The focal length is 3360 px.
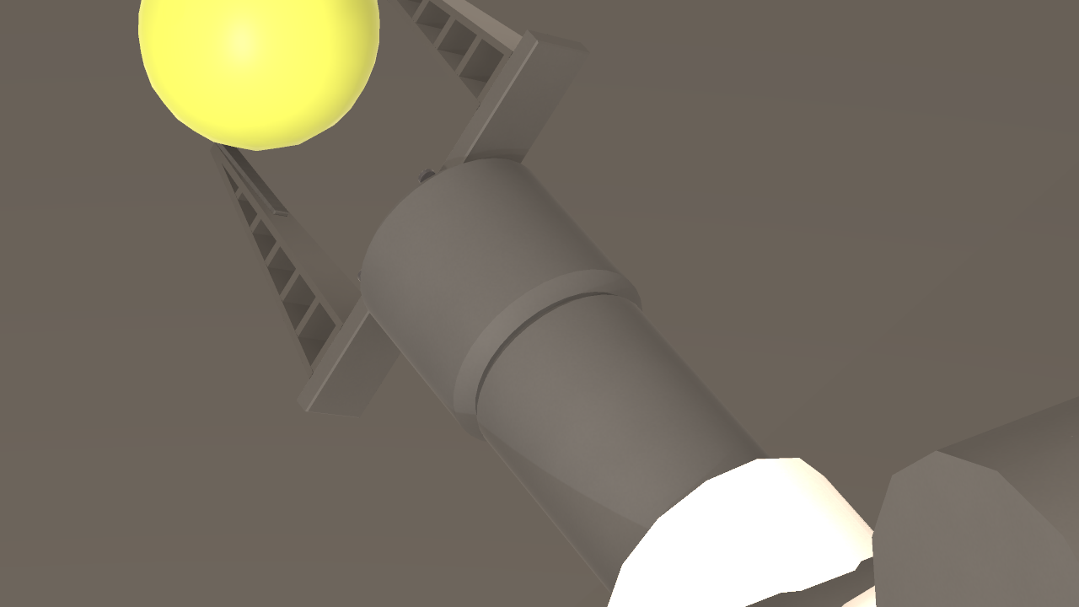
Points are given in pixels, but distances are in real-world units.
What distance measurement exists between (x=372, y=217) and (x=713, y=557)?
71.49 inches

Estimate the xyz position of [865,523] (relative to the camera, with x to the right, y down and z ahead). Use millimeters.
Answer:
(82, 56, 847)

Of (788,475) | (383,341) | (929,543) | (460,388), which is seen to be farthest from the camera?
(383,341)

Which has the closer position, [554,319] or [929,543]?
[929,543]

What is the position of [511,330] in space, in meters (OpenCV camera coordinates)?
(-0.007, 0.007, 0.885)

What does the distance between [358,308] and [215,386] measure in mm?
1524

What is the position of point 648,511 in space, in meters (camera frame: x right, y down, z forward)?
(0.027, 0.052, 0.843)

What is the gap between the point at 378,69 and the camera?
9.148ft

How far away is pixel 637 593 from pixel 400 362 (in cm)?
165.3

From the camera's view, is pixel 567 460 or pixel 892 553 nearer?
pixel 892 553

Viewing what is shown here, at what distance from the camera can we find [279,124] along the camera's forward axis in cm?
97.7

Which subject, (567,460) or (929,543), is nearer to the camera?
(929,543)

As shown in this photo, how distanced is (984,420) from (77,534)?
0.654m

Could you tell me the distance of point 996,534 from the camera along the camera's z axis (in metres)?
0.612

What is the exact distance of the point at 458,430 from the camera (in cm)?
241.9

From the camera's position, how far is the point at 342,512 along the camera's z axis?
2347 millimetres

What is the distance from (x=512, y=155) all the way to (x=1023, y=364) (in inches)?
62.79

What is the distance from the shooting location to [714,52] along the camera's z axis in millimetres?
2812

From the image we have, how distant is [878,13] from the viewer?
2861 mm

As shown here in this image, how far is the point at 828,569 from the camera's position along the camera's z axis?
2.671 feet

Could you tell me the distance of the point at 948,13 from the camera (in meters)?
2.863

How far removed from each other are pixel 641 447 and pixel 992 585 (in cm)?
24.1

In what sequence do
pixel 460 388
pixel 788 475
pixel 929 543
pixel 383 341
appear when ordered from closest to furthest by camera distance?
pixel 929 543 → pixel 788 475 → pixel 460 388 → pixel 383 341
